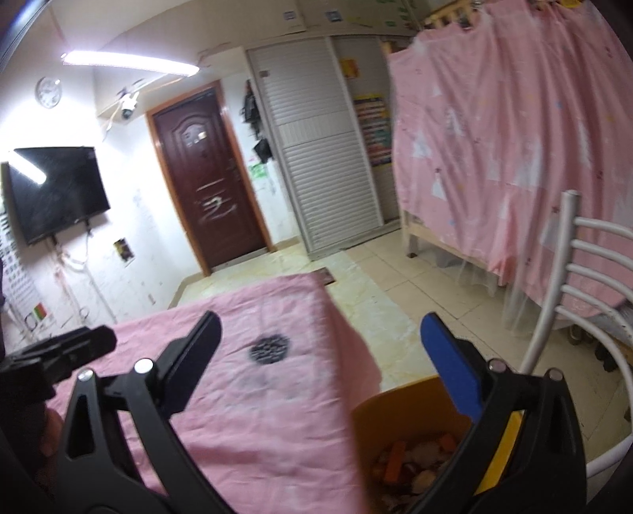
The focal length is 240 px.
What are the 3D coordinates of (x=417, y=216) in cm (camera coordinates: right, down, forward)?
(64.7, -22.3, 153.1)

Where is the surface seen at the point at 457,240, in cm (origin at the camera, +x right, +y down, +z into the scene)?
(75.7, -5.1, 119.4)

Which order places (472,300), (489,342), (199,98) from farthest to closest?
1. (199,98)
2. (472,300)
3. (489,342)

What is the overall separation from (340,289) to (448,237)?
2.689 feet

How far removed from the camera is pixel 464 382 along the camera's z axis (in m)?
0.065

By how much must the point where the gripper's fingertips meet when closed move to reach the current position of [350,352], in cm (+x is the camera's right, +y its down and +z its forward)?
(4.5, 12.1, 21.8)

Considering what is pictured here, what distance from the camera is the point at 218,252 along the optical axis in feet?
8.727

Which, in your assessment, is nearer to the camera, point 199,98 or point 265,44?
point 265,44

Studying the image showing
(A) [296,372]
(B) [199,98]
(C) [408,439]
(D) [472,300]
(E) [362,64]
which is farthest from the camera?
(B) [199,98]

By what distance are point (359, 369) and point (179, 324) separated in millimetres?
315

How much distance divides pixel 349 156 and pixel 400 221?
0.825 meters

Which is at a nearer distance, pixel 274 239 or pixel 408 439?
pixel 408 439

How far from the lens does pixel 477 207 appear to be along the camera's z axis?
103.8 cm

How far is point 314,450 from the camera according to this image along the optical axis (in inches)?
5.55

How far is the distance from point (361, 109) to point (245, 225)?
1.744 meters

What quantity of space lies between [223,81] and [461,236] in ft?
8.588

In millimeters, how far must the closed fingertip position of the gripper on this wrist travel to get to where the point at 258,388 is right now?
149

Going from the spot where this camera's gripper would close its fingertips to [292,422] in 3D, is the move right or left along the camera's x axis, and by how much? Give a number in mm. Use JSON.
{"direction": "left", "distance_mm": 25}

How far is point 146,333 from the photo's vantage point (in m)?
0.354

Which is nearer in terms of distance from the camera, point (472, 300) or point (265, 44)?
point (472, 300)

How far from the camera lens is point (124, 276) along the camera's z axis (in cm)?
144.7

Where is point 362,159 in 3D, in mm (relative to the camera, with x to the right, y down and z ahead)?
(379, -805, 2059)

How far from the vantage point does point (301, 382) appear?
21.0 centimetres

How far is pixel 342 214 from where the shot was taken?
2.183 meters

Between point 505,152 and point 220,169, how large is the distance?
257.3cm

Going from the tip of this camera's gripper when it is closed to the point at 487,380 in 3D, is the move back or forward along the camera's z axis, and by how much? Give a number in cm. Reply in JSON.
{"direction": "back", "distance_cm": 7.0}

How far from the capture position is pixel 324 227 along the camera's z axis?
218.3 cm
